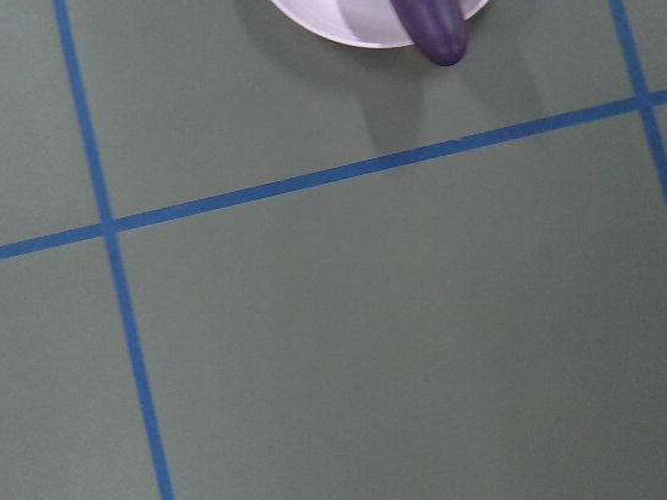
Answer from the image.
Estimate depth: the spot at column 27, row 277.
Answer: 432 millimeters.
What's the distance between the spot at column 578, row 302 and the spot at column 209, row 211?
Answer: Just about 274 millimeters.
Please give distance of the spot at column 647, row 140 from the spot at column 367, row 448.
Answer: About 296 millimeters apart.
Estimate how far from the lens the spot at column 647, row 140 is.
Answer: Looks like 393 millimeters.
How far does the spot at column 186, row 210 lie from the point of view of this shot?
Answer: Roughly 422 millimeters.
